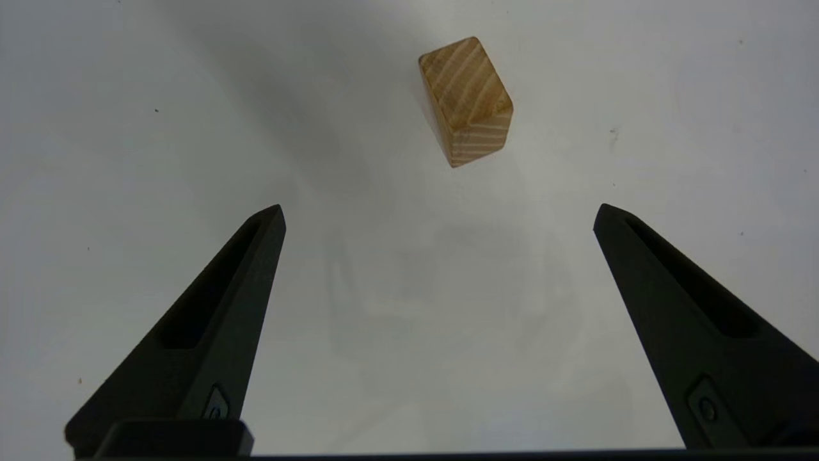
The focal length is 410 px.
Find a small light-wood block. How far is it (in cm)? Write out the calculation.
Location: (470, 100)
Edges: (451, 44), (487, 154)
Span in the image = sqrt((487 - 451)**2 + (154 - 44)**2) = 116 px
Real span ~ 4.7 cm
Depth = focal length * real span / span in the image = 410 * 4.7 / 116 = 16.6 cm
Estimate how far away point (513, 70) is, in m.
0.17
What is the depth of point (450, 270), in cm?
20.8
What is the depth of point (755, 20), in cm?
17.9
